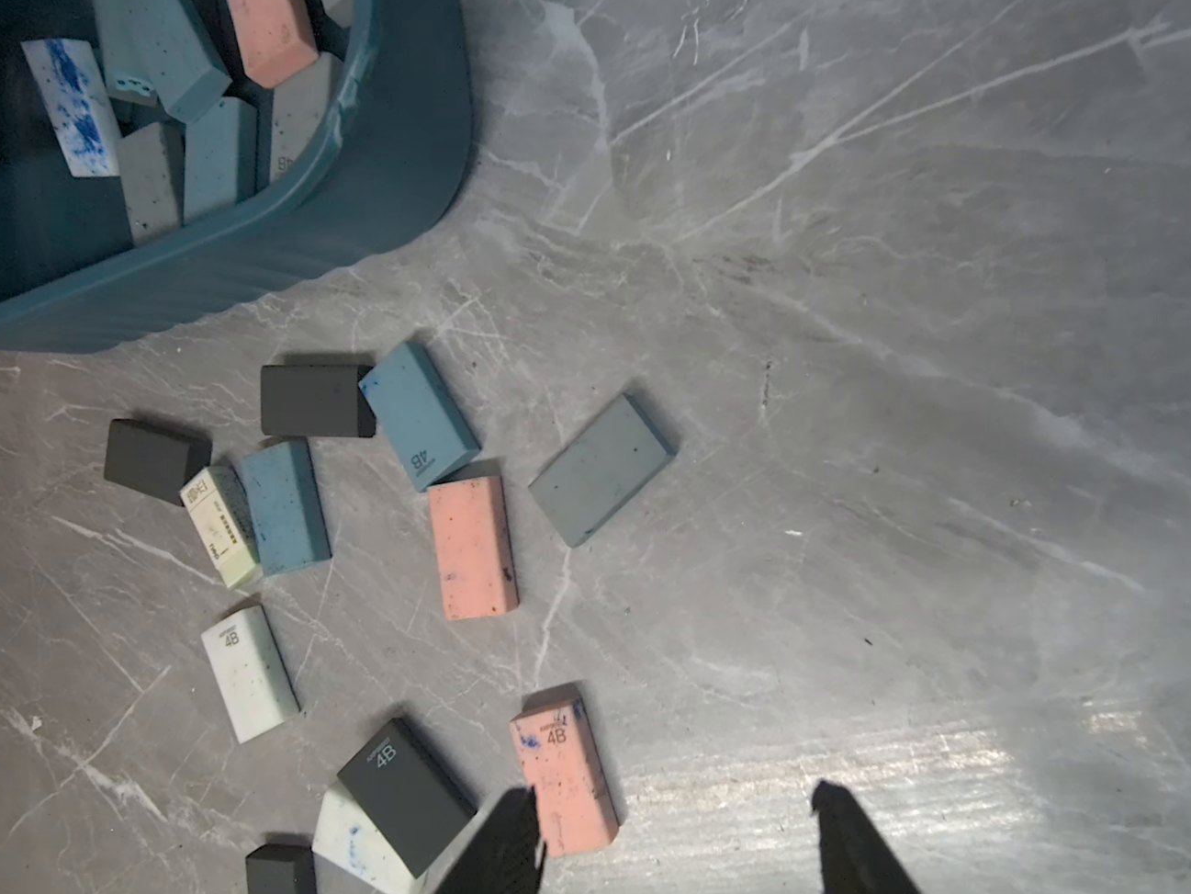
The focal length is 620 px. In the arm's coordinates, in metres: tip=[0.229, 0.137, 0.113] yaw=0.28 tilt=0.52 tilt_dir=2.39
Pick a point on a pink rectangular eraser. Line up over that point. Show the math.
Pink rectangular eraser: at (553, 733)
Going straight down, the gripper lands at: (775, 637)
Gap right in the picture ≈ -0.071 m
Gap up in the picture ≈ -0.034 m
Picture right, in the arm's axes = (cos(yaw), sin(yaw)) = (cos(0.28), sin(0.28)) = (0.961, 0.276)
Picture up, in the arm's axes = (-sin(yaw), cos(yaw)) = (-0.276, 0.961)
Move = gap right × picture right + gap up × picture up = -0.071 × (0.961, 0.276) + (-0.034) × (-0.276, 0.961) = (-0.059, -0.052) m
New position = tip + move = (0.229, 0.137) + (-0.059, -0.052) = (0.170, 0.085) m
Length of the move = √((-0.059)² + (-0.052)²) = 0.079 m
Lined up already (within 0.02 m)? 0.079 ≥ 0.02, so no
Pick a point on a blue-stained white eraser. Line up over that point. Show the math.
Blue-stained white eraser: at (63, 63)
Going straight down, the gripper lands at: (775, 637)
Gap right in the picture ≈ -0.265 m
Gap up in the picture ≈ 0.189 m
Picture right, in the arm's axes = (cos(yaw), sin(yaw)) = (cos(0.28), sin(0.28)) = (0.961, 0.276)
Picture up, in the arm's axes = (-sin(yaw), cos(yaw)) = (-0.276, 0.961)
Move = gap right × picture right + gap up × picture up = -0.265 × (0.961, 0.276) + 0.189 × (-0.276, 0.961) = (-0.307, 0.108) m
New position = tip + move = (0.229, 0.137) + (-0.307, 0.108) = (-0.078, 0.245) m
Length of the move = √((-0.307)² + 0.108²) = 0.325 m
Lined up already (within 0.02 m)? 0.325 ≥ 0.02, so no
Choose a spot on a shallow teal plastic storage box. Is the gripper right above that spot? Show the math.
Shallow teal plastic storage box: at (2, 263)
Going straight down, the gripper lands at: (775, 637)
Gap right in the picture ≈ -0.321 m
Gap up in the picture ≈ 0.126 m
Picture right, in the arm's axes = (cos(yaw), sin(yaw)) = (cos(0.28), sin(0.28)) = (0.961, 0.276)
Picture up, in the arm's axes = (-sin(yaw), cos(yaw)) = (-0.276, 0.961)
Move = gap right × picture right + gap up × picture up = -0.321 × (0.961, 0.276) + 0.126 × (-0.276, 0.961) = (-0.343, 0.032) m
New position = tip + move = (0.229, 0.137) + (-0.343, 0.032) = (-0.114, 0.169) m
Length of the move = √((-0.343)² + 0.032²) = 0.344 m
Lined up (within 0.02 m)? 0.344 ≥ 0.02, so no
